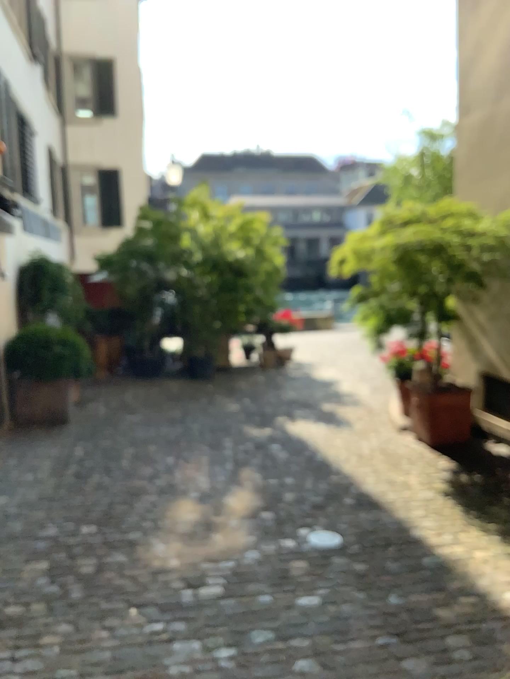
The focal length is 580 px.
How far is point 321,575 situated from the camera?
2955 mm

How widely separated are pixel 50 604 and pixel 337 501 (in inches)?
80.3

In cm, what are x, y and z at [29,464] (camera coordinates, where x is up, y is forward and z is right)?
(-109, 494, -194)

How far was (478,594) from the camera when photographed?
109 inches

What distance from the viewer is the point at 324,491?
428 cm

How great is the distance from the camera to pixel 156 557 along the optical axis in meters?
3.19

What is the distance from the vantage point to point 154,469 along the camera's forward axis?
15.9 feet

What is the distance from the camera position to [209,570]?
3.03 meters

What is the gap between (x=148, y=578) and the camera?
2941mm

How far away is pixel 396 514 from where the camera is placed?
148 inches

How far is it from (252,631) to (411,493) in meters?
2.02

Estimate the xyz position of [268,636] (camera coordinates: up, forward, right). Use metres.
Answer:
(-1.26, 2.42, 0.05)

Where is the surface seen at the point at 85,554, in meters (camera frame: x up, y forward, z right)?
(-1.22, 3.23, -0.96)

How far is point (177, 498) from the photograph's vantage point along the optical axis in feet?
13.5

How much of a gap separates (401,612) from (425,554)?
651 millimetres
